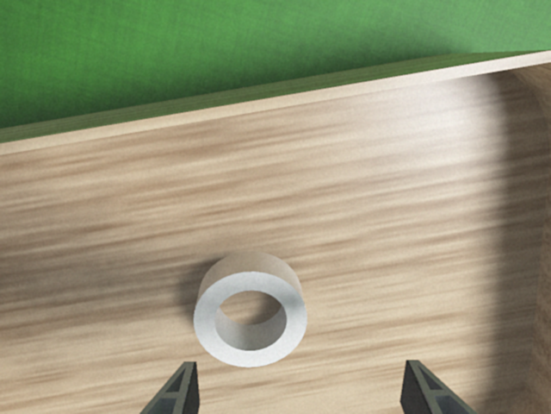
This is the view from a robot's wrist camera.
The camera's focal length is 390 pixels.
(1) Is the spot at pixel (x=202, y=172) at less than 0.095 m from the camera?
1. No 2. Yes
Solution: 1.
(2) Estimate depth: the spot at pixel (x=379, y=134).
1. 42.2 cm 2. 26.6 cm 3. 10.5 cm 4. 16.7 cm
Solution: 4.
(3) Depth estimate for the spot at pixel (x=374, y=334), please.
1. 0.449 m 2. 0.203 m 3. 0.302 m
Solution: 2.
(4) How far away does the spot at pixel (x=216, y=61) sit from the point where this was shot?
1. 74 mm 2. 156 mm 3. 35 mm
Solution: 2.
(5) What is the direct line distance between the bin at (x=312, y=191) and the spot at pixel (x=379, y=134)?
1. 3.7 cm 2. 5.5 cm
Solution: 1.
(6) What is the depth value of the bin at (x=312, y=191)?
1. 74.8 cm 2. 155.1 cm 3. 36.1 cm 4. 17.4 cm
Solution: 4.
